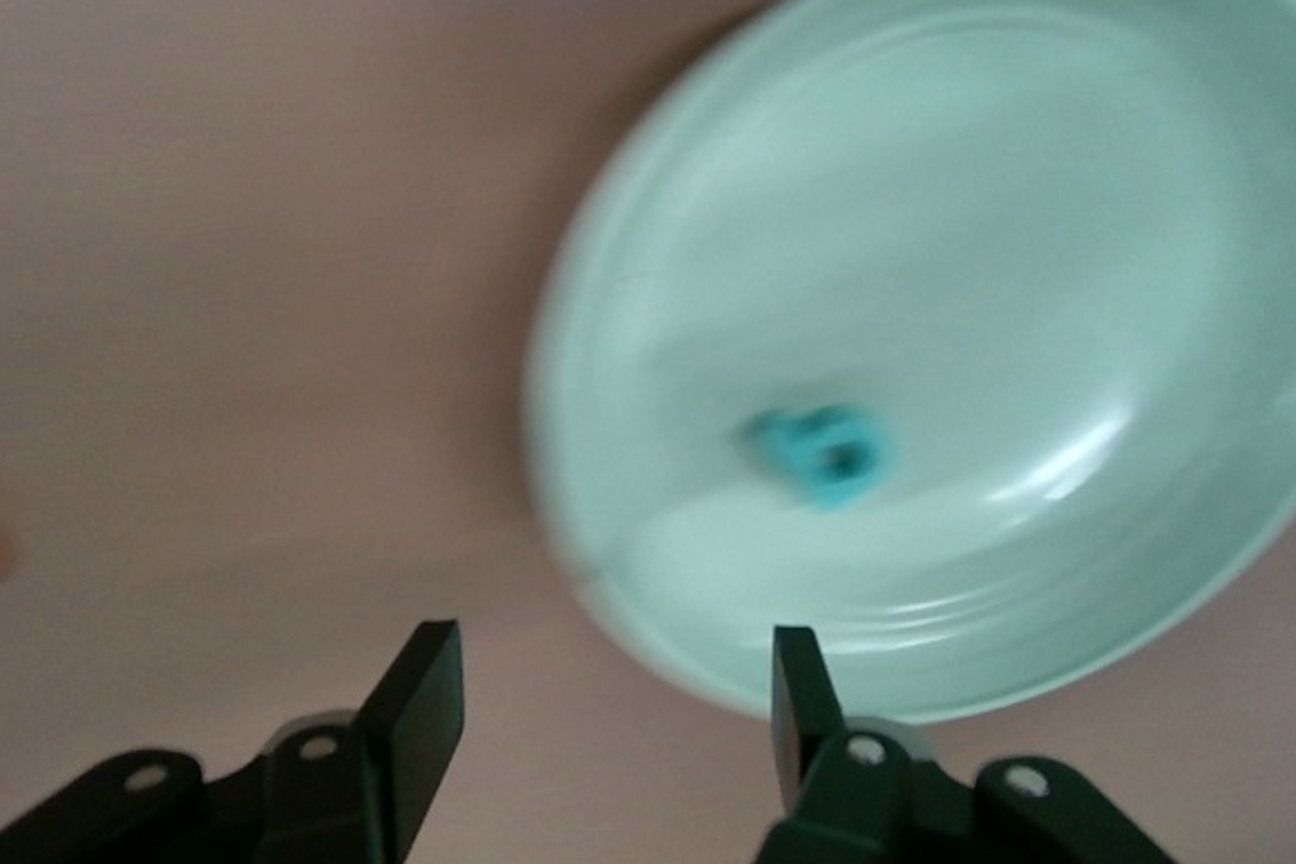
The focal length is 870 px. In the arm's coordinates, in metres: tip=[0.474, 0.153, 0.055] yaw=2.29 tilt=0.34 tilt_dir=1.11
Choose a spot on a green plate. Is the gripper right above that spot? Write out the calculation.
Green plate: at (1120, 237)
Spot straight below the gripper: (607, 553)
Error right in the picture ≈ 0.128 m
Error up in the picture ≈ 0.061 m
Picture right, in the arm's axes = (cos(yaw), sin(yaw)) = (cos(2.29), sin(2.29)) = (-0.659, 0.752)
Picture up, in the arm's axes = (-sin(yaw), cos(yaw)) = (-0.752, -0.659)
Move = error right * picture right + error up * picture up = 0.128 * (-0.659, 0.752) + 0.061 * (-0.752, -0.659) = (-0.130, 0.056) m
Goal = tip + move = (0.474, 0.153) + (-0.130, 0.056) = (0.344, 0.209) m
Distance to move = sqrt((-0.130)^2 + 0.056^2) = 0.142 m
Lined up (within 0.02 m)? 0.142 >= 0.02, so no
